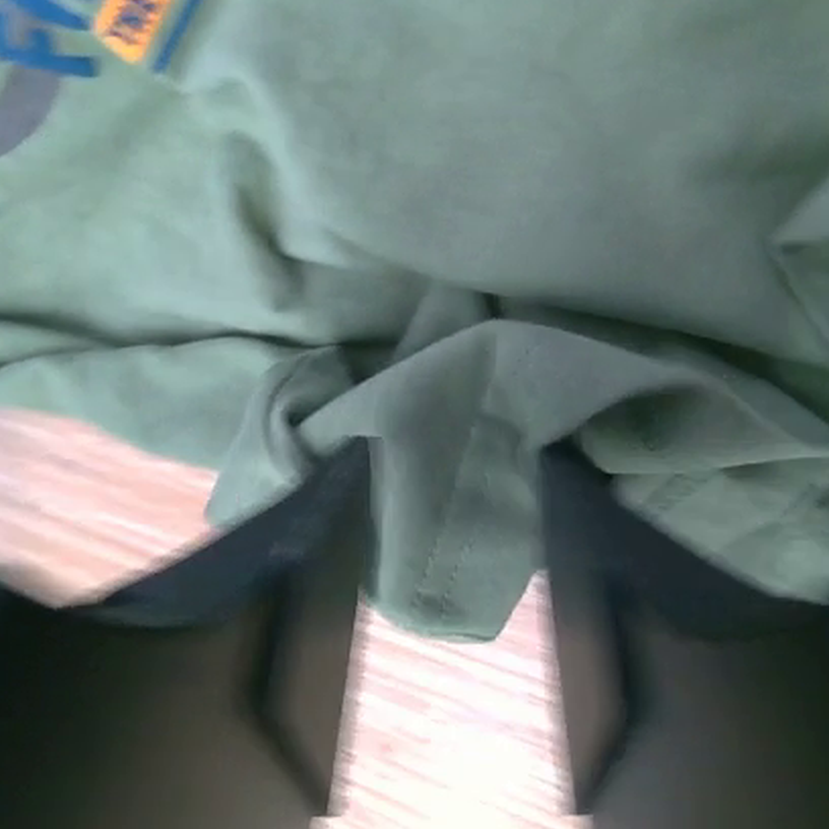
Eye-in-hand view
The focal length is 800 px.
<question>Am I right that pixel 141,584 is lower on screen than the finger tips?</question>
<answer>yes</answer>
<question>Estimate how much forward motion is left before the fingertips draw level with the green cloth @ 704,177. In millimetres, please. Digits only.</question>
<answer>55</answer>
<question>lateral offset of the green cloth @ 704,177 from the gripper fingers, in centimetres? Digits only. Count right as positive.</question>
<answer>5.3</answer>
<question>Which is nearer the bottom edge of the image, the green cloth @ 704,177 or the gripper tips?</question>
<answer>the gripper tips</answer>
